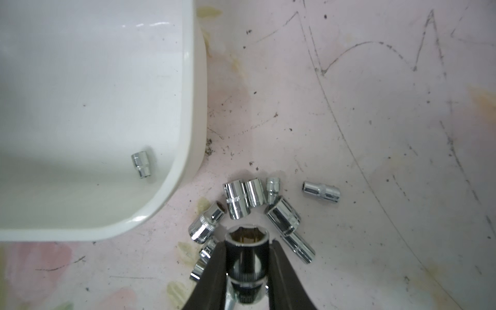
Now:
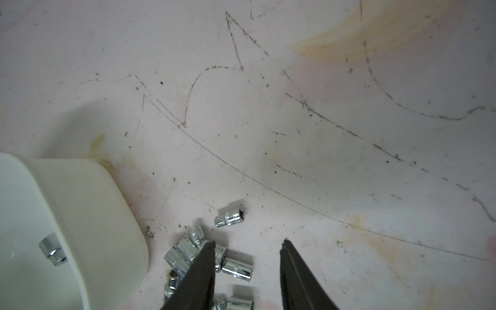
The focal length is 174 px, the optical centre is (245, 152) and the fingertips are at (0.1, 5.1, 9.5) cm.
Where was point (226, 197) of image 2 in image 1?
[323, 170]
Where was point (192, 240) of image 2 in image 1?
[266, 187]
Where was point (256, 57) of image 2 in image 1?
[434, 70]
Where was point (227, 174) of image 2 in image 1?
[338, 150]
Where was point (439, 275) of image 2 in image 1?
out of view
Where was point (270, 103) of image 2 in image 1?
[421, 118]
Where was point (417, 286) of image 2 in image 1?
out of view
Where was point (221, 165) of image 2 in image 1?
[337, 137]
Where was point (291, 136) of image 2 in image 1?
[421, 160]
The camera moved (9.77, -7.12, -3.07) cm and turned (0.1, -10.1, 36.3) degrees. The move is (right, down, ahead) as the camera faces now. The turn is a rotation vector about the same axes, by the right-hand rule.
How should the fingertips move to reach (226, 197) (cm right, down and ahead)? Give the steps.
Same point in image 1: (323, 170)
Lens distortion: small
Corrected for the turn = (323, 170) rotated by (-0.1, 10.1, -36.3) degrees = (356, 107)
Shift in x = 356 - 226 = 130 px
Pixels from centre = 356 - 245 = 111 px
Depth = (focal length * move right - pixels from centre * move ahead) / shift = (174 * 9.77 - 111 * (-3.07)) / 130 = (1699.98 - (-340.77)) / 130 = 2040.75 / 130 = 15.7 cm
Right of the camera: about -1.7 cm
Down from the camera: about 3.8 cm
From the fingertips = (right, down, depth) - fingertips = (-1.7, 3.8, 15.7) - (0.1, 5.1, 9.5) = (-1.8, -1.3, 6.2) cm
Is that point where the fingertips would close? no
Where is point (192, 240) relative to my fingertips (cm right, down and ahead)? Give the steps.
Same point in image 1: (266, 187)
Lens distortion: small
Corrected for the turn = (266, 187) rotated by (-0.1, 10.1, -36.3) degrees = (314, 159)
Shift in x = 314 - 192 = 122 px
Pixels from centre = 314 - 245 = 69 px
Depth = (focal length * move right - pixels from centre * move ahead) / shift = (174 * 9.77 - 69 * (-3.07)) / 122 = (1699.98 - (-211.83)) / 122 = 1911.81 / 122 = 15.7 cm
Right of the camera: about -4.8 cm
Down from the camera: about 7.5 cm
From the fingertips = (right, down, depth) - fingertips = (-4.8, 7.5, 15.7) - (0.1, 5.1, 9.5) = (-4.9, 2.4, 6.2) cm
Is that point where the fingertips would close? no
